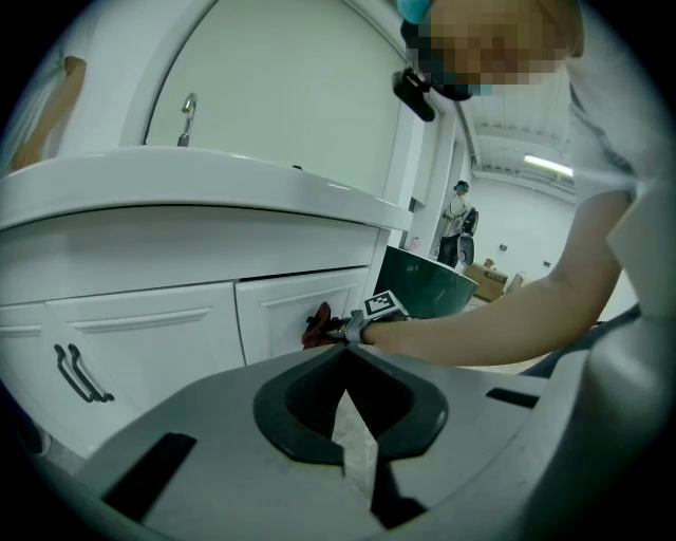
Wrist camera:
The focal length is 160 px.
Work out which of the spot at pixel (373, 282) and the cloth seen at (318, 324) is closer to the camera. The cloth seen at (318, 324).
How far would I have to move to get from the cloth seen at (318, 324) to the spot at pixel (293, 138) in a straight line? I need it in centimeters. Approx. 87.4 cm.
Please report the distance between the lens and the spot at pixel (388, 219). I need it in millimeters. Approx. 298 mm.
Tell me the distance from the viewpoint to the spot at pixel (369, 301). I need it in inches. Approx. 12.0 in.
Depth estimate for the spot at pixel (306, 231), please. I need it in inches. Approx. 9.4 in.
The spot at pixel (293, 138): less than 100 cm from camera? Yes.
